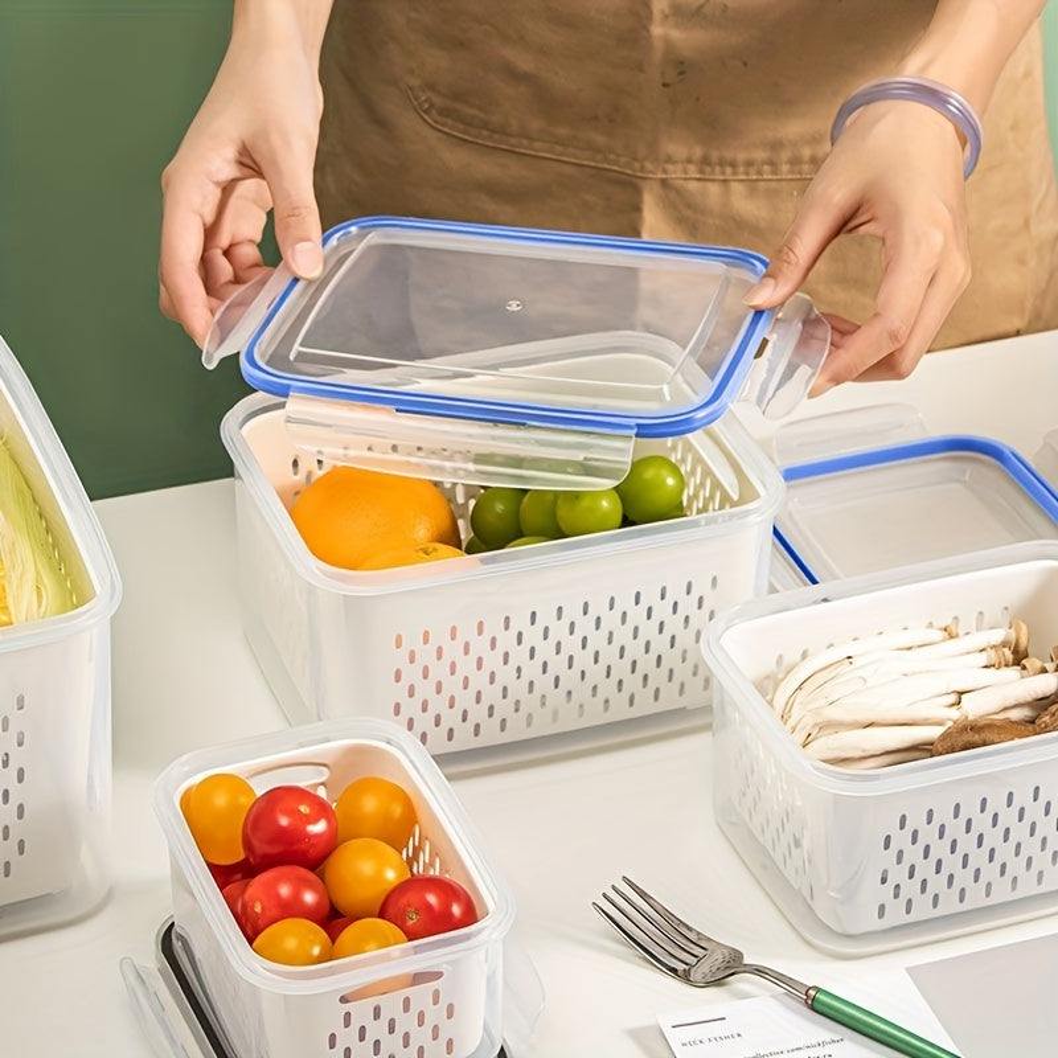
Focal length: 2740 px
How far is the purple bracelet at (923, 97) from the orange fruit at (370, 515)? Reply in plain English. Roughly 32.5 cm.
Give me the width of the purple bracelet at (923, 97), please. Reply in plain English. My estimate is 6.0 cm.
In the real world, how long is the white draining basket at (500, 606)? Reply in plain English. Estimated 21.9 cm.
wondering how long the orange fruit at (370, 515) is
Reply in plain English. Roughly 6.9 cm at its longest.
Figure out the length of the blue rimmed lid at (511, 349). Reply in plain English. around 25.9 cm
